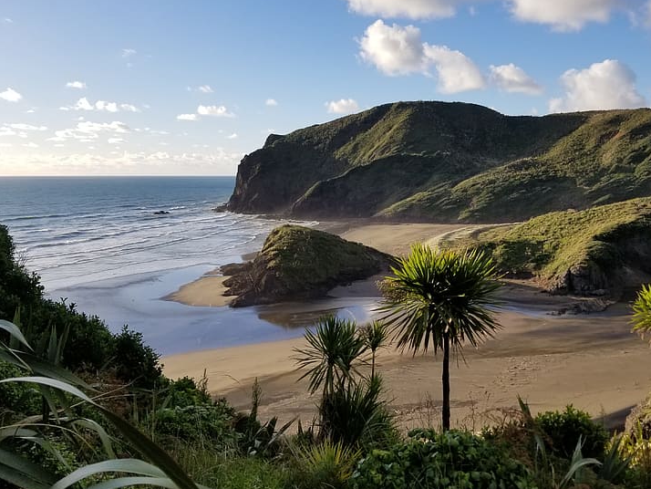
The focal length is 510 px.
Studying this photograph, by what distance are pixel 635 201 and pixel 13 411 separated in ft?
156

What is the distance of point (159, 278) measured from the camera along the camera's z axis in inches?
1251

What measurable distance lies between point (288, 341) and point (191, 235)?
37.6 meters

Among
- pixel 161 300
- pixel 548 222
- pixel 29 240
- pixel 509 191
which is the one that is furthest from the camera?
pixel 509 191

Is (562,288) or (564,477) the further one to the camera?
(562,288)

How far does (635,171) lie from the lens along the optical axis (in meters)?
65.5

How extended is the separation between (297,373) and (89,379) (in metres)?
10.9

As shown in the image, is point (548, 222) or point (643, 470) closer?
point (643, 470)

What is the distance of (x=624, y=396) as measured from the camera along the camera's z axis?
13404mm

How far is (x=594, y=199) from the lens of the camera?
6020 cm

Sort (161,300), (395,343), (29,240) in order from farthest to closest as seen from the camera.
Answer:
(29,240) > (161,300) > (395,343)

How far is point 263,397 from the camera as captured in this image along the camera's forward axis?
557 inches

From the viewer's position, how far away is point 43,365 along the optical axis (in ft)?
5.20

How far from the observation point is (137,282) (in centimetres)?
3054

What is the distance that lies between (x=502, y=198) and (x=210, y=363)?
56806 millimetres

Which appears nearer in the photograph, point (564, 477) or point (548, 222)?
point (564, 477)

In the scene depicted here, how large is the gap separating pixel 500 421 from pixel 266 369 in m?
10.9

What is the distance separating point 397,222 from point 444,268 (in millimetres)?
61412

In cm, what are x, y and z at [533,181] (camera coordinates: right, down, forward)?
(2853, -866, 6824)

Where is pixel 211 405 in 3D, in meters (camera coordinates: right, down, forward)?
(-1.68, 2.38, 7.59)

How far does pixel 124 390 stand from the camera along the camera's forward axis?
6906mm

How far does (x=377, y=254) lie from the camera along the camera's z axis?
1362 inches

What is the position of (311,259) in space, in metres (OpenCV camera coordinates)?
(-0.80, 0.87, 29.46)
